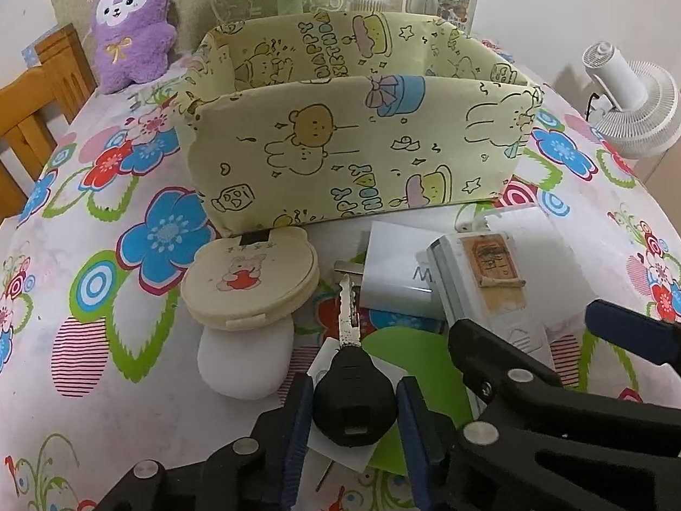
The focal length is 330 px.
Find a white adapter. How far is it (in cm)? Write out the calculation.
Position in the image: (395, 271)
Edge pixels: (400, 314), (414, 227)
Size in pixels = sqrt((414 - 400)^2 + (314 - 227)^2) = 88 px
Physical size: about 4.8 cm
Distance from the camera = focal length * physical size / size in pixels = 330 * 4.8 / 88 = 18.0 cm
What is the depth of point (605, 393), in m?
0.161
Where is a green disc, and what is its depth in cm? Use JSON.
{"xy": [417, 352], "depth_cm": 16.6}
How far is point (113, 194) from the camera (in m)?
0.228
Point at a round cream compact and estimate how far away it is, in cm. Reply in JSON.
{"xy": [250, 281], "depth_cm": 15.8}
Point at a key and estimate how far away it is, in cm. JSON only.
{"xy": [354, 409], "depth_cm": 11.4}
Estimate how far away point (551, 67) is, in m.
0.566
